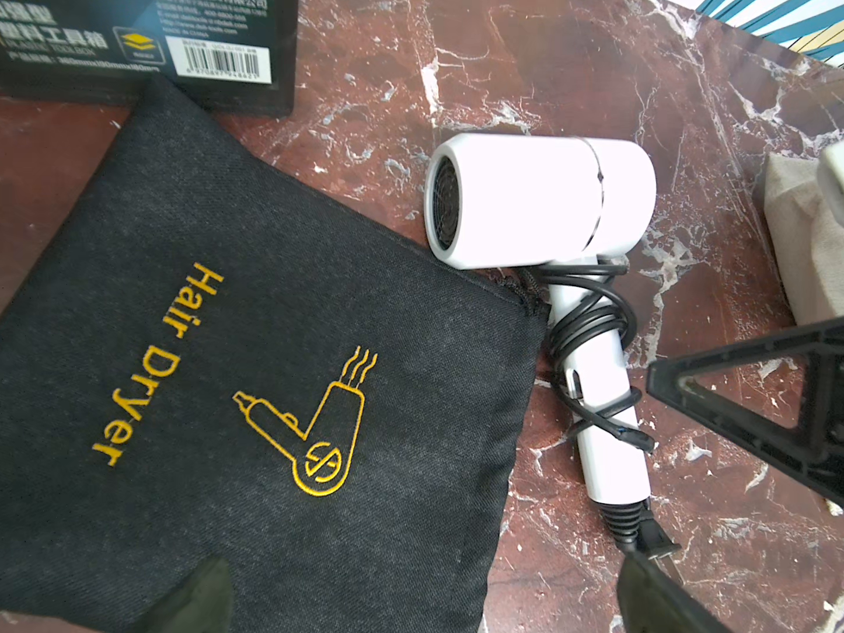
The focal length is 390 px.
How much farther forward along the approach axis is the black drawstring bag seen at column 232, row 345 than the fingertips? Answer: 10.7 centimetres
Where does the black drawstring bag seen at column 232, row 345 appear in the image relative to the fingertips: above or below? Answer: above
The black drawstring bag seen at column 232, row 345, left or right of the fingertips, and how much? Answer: 9.2 centimetres to the left
